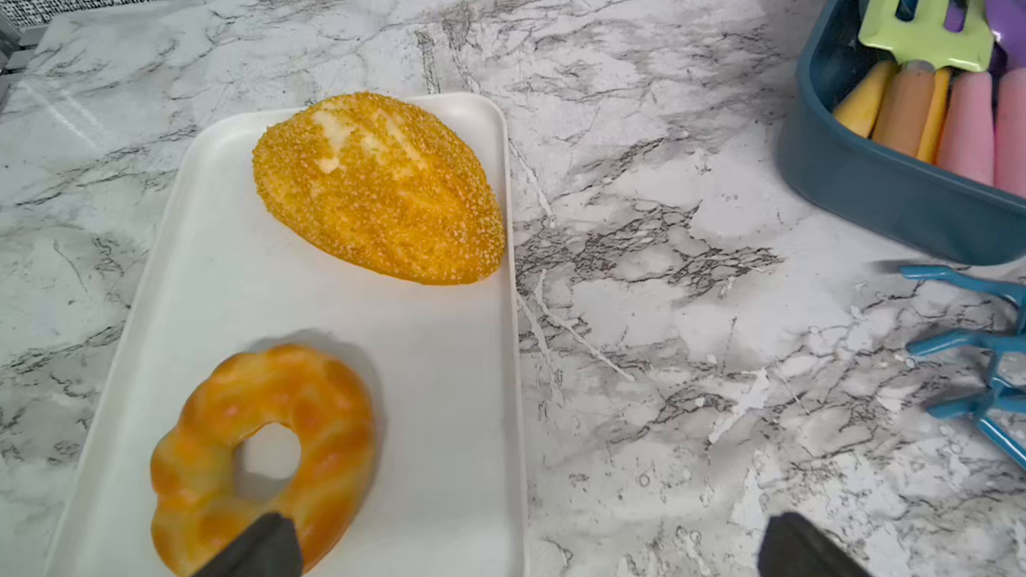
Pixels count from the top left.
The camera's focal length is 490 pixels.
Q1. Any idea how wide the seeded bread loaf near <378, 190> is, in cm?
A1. 8.9 centimeters.

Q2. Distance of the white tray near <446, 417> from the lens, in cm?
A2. 25.0 centimeters.

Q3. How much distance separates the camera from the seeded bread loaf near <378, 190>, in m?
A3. 0.257 meters.

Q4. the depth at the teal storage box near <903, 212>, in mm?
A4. 257 millimeters.

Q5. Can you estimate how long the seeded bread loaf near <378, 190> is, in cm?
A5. 15.5 centimeters.

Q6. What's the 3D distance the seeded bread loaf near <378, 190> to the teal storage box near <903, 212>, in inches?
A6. 10.8 inches.

